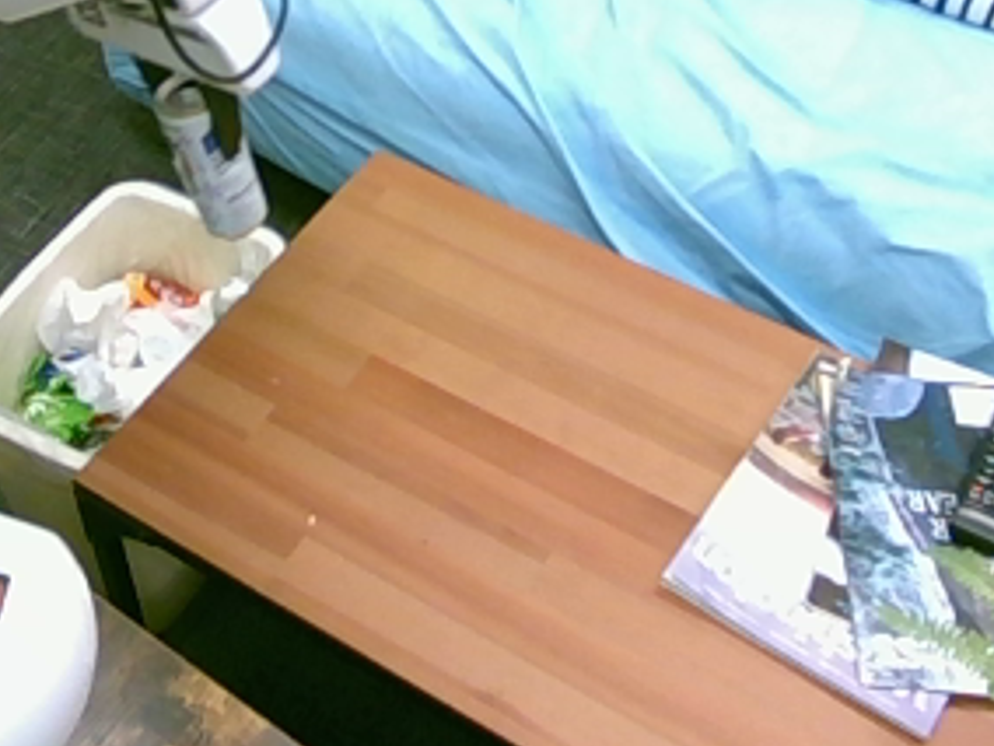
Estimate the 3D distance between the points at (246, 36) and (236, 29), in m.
0.01
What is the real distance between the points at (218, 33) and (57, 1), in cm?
13.0
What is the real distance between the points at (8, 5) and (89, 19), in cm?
22.6
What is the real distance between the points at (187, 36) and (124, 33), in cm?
8.1
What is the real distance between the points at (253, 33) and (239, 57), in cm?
2.1
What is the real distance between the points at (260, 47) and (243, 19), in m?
0.03
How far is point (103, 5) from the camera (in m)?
1.05
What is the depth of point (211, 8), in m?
0.96
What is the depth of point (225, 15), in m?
0.96
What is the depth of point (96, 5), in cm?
105.8
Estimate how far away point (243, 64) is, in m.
0.98
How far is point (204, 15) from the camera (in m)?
0.96
